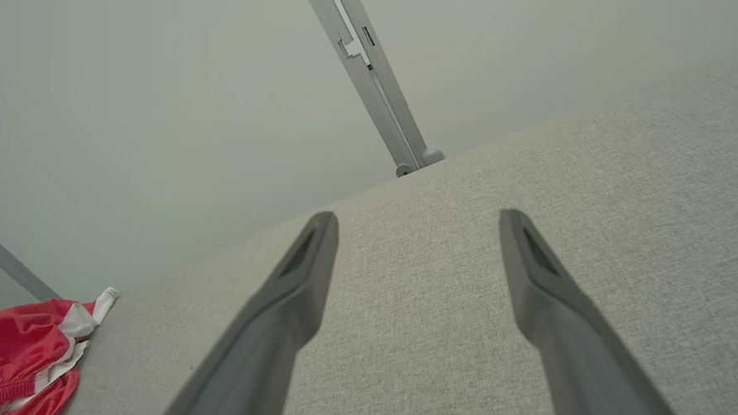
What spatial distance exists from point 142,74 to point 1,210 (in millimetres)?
536

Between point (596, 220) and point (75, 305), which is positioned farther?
point (75, 305)

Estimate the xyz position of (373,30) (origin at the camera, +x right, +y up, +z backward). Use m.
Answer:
(0.008, 0.312, -0.701)

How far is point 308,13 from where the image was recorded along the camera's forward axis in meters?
0.688

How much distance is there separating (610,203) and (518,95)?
1.667 ft

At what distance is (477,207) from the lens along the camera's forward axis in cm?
35.3

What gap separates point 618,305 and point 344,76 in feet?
2.060

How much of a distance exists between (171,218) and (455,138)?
65.5 cm

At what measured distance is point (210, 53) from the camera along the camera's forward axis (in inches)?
29.11

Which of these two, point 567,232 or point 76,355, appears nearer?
point 567,232

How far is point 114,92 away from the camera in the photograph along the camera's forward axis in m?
0.794

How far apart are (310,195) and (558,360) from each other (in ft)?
2.733

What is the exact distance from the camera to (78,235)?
996mm

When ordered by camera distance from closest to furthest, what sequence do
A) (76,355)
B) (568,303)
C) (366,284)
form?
(568,303)
(366,284)
(76,355)

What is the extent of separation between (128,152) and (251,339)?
0.933 metres

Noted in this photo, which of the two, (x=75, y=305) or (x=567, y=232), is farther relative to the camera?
(x=75, y=305)

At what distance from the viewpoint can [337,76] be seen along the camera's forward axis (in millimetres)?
744

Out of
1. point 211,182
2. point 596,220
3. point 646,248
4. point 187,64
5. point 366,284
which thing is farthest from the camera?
point 211,182

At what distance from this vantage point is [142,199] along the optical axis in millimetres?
925

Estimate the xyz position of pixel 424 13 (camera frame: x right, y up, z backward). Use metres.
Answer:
(0.095, 0.333, -0.675)

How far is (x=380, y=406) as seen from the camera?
9.67 inches

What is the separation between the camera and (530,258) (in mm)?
87

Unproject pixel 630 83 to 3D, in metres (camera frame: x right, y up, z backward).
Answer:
(0.479, 0.227, -0.693)
